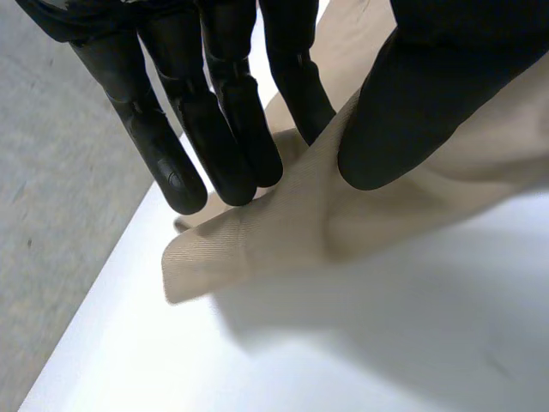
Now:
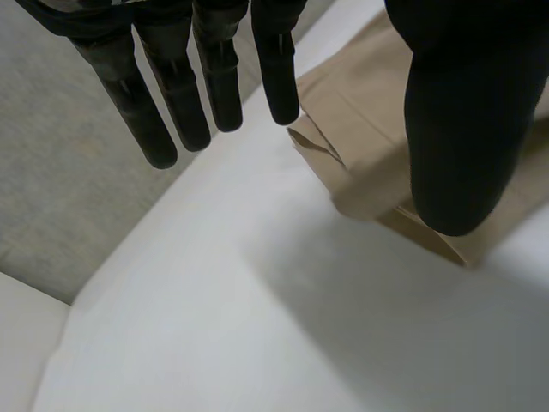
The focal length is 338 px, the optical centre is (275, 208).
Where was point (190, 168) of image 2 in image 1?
[98, 283]
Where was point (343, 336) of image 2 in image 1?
out of view
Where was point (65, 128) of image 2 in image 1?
out of view
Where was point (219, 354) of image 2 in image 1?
out of view
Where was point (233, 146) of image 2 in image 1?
[149, 248]
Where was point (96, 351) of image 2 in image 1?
out of view
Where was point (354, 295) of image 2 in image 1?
out of view
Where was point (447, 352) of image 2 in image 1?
out of view
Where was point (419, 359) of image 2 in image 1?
out of view
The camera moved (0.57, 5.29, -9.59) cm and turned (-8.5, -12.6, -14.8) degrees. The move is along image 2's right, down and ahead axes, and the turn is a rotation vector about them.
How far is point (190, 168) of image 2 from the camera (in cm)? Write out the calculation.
Match in image 1: (98, 283)
Lens distortion: small
Without the rotation = (98, 283) rotated by (8.5, 12.6, 14.8) degrees = (180, 194)
Disparity in y = 194 - 168 = 26 px
Pixels from centre = 194 - 208 = -14 px
Depth = (focal length * move down - pixels from centre * move ahead) / disparity = (338 * 5.29 - (-14) * (-9.59)) / 26 = (1788.02 - 134.26) / 26 = 1653.76 / 26 = 63.6 cm
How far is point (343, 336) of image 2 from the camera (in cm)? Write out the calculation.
Match in image 1: out of view, so can't triangulate
Depth ~ 16.5 cm
